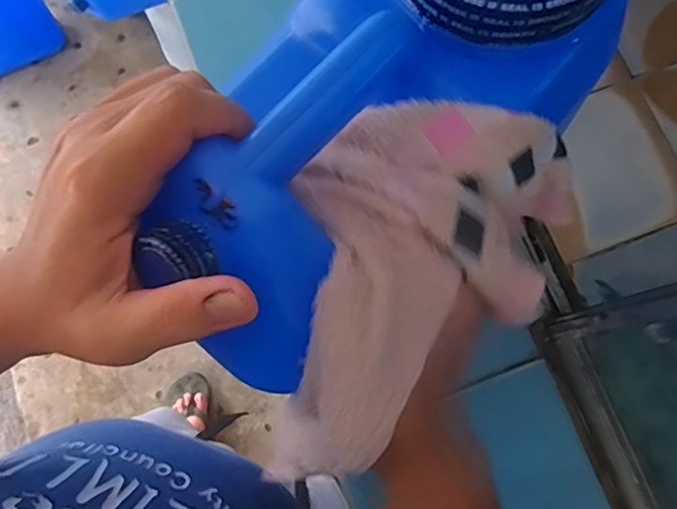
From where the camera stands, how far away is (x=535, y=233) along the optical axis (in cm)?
70.2

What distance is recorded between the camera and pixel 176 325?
0.723 feet

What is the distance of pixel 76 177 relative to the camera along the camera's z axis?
229mm

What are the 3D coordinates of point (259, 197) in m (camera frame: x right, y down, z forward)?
(-0.034, -0.024, 0.237)

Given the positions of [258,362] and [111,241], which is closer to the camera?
[111,241]

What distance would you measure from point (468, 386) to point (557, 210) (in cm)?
33.5

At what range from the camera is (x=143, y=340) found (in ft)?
0.745

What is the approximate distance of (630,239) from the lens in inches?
27.40

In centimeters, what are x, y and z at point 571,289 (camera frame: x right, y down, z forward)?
(28.8, 4.3, 68.6)

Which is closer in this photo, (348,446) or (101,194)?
(101,194)

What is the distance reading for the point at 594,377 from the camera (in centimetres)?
60.3

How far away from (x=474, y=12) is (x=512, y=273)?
128mm

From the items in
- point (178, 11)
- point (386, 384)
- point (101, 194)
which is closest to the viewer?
point (101, 194)

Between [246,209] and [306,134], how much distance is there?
0.146 feet

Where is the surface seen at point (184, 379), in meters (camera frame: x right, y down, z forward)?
(-0.413, 0.335, 1.487)

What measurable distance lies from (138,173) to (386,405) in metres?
0.148

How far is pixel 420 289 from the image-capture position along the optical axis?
0.857ft

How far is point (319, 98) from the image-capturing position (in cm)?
25.0

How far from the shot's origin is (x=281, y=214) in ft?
0.787

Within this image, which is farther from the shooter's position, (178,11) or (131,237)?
(178,11)

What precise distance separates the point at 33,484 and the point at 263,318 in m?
0.190

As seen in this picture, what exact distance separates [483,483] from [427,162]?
18.1cm

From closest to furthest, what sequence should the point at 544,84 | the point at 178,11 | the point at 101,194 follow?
the point at 101,194
the point at 544,84
the point at 178,11
